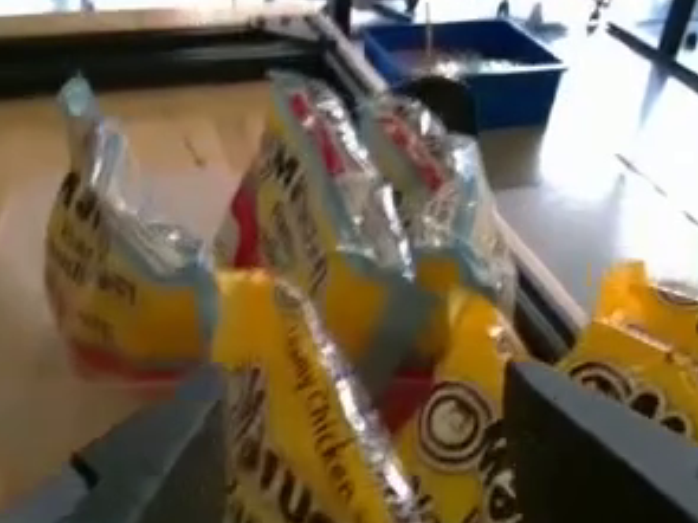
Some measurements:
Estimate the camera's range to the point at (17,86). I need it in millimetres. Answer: The estimated depth of the point at (17,86) from the camera is 523 millimetres.
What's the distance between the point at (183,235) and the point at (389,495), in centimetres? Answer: distance from the point at (183,235) to the point at (389,495) is roughly 10.3 centimetres
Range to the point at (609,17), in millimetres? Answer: The camera is separated from the point at (609,17) by 3444 millimetres.
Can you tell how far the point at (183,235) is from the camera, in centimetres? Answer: The point at (183,235) appears at a camera distance of 21.3 centimetres.
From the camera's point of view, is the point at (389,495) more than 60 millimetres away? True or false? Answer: True
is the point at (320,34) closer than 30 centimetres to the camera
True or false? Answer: False
